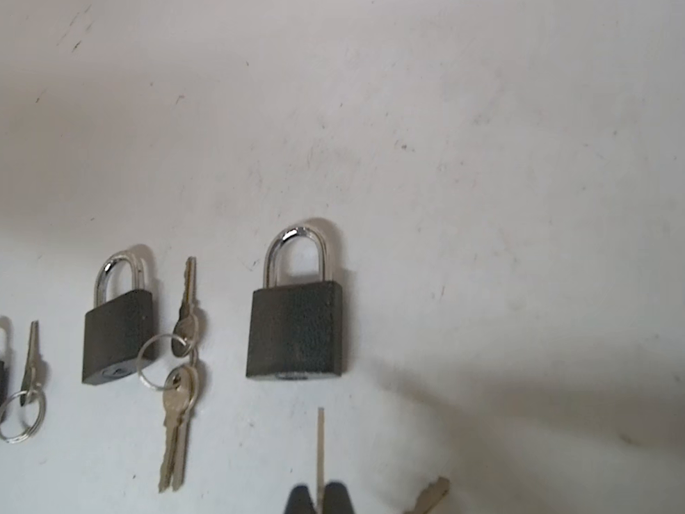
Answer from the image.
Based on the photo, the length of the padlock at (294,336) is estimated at 54 mm.
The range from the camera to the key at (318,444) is 145 mm.
